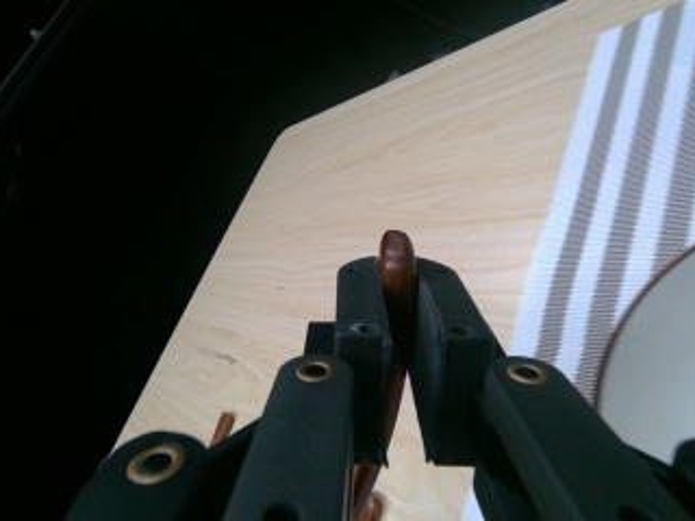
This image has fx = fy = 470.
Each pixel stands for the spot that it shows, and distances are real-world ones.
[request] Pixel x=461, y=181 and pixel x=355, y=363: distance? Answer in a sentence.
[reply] The distance is about 288 mm.
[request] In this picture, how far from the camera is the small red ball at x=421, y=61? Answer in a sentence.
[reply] I don't see any small red ball in this image.
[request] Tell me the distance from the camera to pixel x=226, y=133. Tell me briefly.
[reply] Close to 1243 mm.
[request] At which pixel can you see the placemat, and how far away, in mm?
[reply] x=670, y=142, 238 mm
